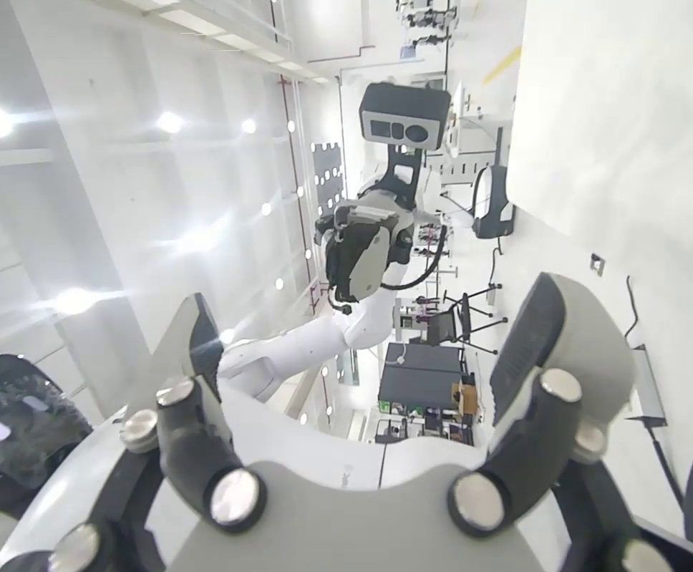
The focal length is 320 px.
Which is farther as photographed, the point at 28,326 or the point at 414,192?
the point at 28,326

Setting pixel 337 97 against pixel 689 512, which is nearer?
pixel 689 512

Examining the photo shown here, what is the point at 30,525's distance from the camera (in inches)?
14.31

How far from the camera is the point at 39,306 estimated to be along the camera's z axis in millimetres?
3639

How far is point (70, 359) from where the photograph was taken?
155.52 inches

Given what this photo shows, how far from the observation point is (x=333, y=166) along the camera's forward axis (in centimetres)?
720.5

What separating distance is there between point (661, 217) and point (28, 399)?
2.643 feet

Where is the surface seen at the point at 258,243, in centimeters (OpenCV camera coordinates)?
(-176.1, -88.6, 647.5)

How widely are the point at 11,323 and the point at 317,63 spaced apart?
665.4 cm

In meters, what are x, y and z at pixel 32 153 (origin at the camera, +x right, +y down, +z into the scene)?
(-3.341, -1.428, 3.503)

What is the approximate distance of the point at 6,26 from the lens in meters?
3.25

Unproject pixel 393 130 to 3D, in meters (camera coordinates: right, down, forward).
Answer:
(0.038, -0.124, 0.246)

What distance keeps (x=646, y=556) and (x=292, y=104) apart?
808.8cm

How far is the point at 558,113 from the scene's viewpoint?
40.0 cm

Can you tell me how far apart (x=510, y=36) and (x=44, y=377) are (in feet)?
13.20

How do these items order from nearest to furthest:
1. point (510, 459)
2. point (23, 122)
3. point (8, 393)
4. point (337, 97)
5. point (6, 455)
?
point (510, 459)
point (6, 455)
point (8, 393)
point (23, 122)
point (337, 97)

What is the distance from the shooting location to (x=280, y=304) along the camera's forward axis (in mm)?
7220

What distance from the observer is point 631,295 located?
1.25 metres

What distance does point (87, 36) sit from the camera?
12.523 ft

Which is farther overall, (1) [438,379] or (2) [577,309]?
(1) [438,379]

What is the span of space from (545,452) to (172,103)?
6.04 meters

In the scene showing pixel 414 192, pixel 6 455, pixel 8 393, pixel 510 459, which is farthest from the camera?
pixel 8 393

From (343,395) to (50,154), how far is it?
16.965ft
